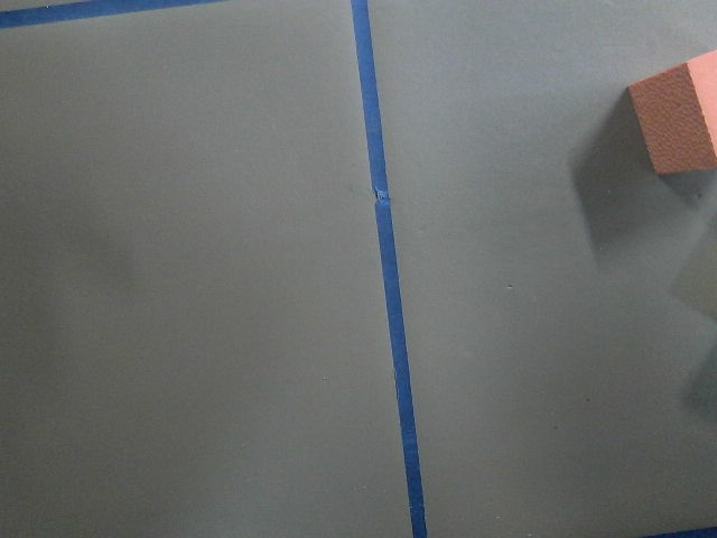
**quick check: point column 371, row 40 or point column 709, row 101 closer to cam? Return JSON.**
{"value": "point column 709, row 101"}

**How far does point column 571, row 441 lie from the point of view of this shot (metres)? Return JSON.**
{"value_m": 0.353}

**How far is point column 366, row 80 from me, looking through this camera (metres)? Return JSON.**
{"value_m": 0.325}

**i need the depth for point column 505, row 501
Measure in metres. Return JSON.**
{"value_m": 0.356}

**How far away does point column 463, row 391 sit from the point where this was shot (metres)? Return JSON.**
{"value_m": 0.348}

